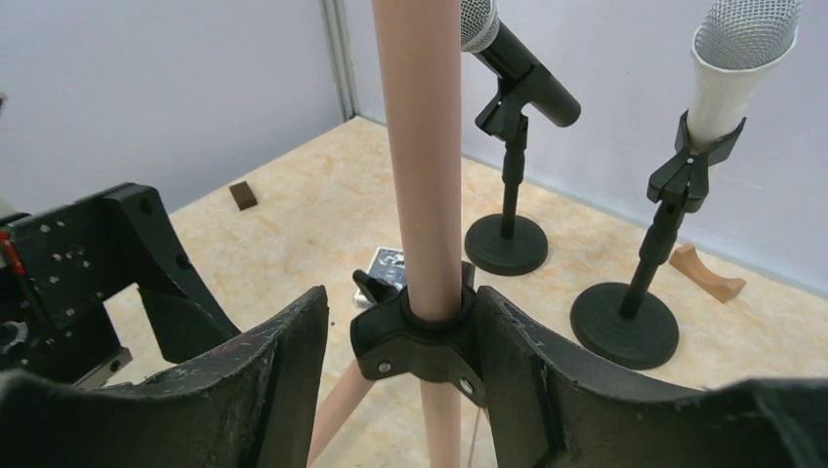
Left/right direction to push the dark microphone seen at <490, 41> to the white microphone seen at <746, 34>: right.
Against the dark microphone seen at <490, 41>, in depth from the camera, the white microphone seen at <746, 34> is closer.
